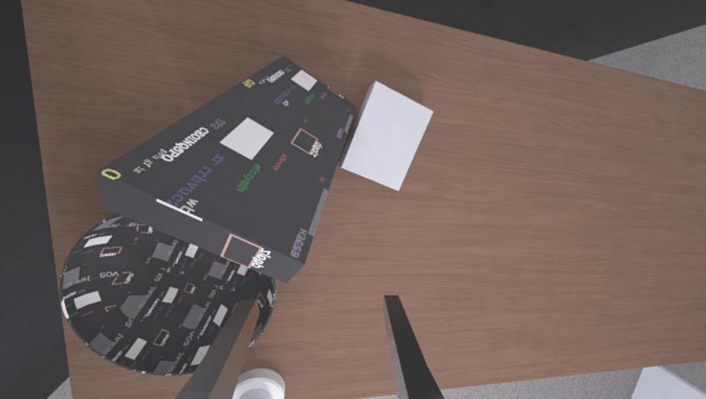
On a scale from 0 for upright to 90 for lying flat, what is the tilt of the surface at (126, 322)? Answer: 35 degrees
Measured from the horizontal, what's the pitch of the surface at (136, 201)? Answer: 35 degrees
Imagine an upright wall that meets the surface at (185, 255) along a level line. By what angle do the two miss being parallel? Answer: 90 degrees
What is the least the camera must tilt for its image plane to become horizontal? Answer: 16 degrees
